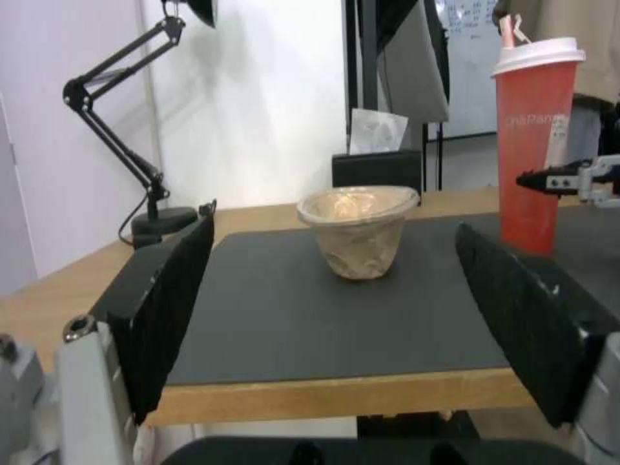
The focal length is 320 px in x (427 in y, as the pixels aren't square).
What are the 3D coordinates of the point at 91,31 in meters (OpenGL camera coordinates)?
(-0.592, 0.416, -0.839)

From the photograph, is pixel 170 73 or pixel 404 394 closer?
pixel 404 394

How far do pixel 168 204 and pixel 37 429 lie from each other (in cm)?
90.1

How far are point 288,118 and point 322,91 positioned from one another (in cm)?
10.5

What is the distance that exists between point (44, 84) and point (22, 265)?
411 mm

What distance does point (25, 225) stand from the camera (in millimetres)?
951

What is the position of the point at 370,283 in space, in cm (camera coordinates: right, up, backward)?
(7.4, -4.4, -37.6)

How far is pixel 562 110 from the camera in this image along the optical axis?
34.5 centimetres

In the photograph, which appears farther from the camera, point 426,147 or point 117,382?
point 426,147

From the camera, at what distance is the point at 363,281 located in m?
0.381

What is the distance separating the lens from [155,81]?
841mm

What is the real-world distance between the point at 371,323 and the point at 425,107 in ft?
5.520

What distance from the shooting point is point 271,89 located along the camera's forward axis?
2.722 ft

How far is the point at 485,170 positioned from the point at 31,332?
9.733 feet

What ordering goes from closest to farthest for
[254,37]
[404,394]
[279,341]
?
[404,394]
[279,341]
[254,37]

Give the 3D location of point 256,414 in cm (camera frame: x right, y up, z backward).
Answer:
(-4.2, -10.9, -25.2)

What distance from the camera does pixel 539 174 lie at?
0.343 m

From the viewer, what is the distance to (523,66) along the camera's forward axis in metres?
0.343

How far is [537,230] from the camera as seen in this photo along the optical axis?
14.86 inches

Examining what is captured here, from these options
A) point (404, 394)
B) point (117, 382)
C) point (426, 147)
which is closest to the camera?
point (117, 382)

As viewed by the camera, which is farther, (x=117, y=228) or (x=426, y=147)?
(x=426, y=147)

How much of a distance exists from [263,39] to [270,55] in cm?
3.3

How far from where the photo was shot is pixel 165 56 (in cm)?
83.1
